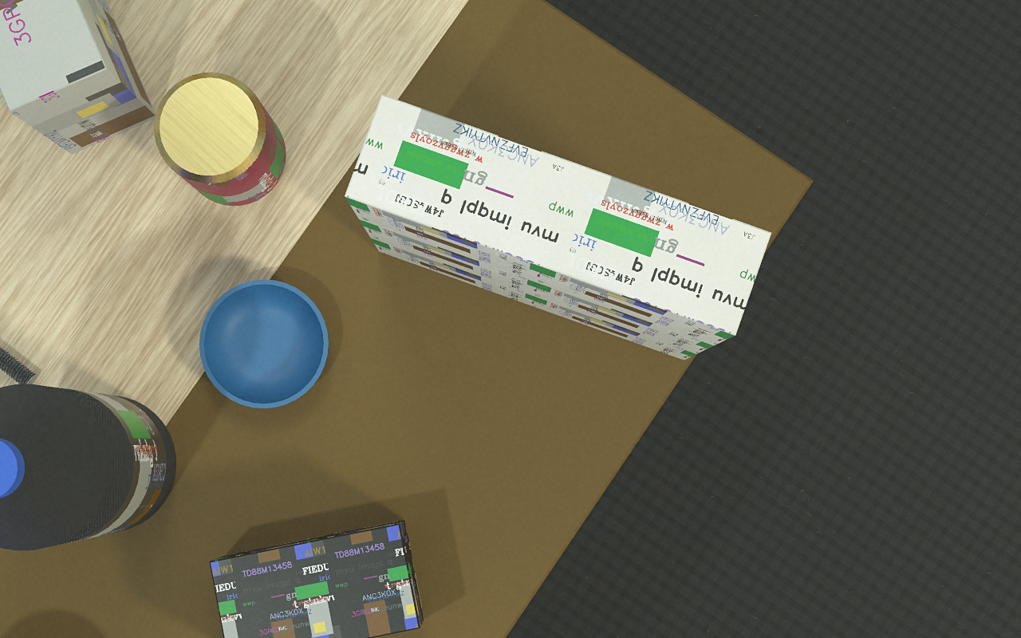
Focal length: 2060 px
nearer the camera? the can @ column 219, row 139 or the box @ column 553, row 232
The box
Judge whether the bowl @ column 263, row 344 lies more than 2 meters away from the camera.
No
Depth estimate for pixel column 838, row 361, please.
About 1.98 meters
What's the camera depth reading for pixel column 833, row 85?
About 2.00 meters
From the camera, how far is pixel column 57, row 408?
About 1.08 meters
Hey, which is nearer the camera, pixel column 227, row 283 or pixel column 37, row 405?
Pixel column 37, row 405
